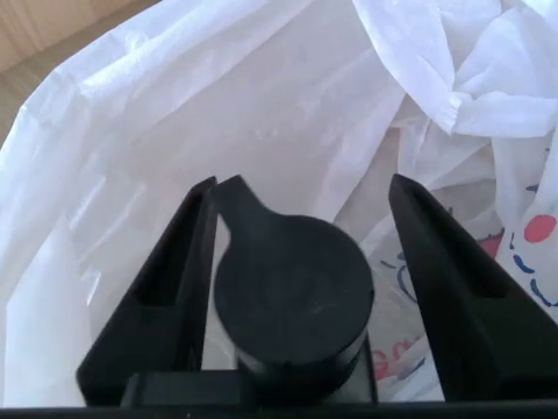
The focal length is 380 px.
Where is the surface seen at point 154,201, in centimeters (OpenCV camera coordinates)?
(-7.3, -0.4, 22.1)

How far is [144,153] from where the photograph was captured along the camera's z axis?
0.206 metres

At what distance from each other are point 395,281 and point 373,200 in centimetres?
5.7

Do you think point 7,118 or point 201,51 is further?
point 7,118

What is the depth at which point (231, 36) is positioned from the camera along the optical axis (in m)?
0.194

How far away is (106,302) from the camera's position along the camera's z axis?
20.5cm

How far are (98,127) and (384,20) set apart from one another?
165 mm

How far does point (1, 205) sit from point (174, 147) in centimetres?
8.7

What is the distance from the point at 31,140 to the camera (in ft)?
0.538

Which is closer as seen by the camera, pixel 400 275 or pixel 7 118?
pixel 400 275

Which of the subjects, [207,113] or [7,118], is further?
[7,118]

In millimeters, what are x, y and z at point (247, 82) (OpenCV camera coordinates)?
(-18, -71, 212)

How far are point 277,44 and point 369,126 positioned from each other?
0.081 metres

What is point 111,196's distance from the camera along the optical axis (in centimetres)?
20.7

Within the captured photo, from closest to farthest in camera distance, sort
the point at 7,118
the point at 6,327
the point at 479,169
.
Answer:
the point at 6,327, the point at 479,169, the point at 7,118

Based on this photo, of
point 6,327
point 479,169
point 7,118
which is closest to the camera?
point 6,327

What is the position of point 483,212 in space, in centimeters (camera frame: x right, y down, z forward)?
(10.5, 0.1, 19.7)

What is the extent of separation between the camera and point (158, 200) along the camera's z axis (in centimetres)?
22.1

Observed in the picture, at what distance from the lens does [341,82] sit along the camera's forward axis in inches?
9.19

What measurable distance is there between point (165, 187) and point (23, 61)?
1.265ft

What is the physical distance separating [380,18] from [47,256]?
216 mm

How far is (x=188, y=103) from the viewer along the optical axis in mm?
204

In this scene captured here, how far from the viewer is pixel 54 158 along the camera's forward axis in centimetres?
17.3
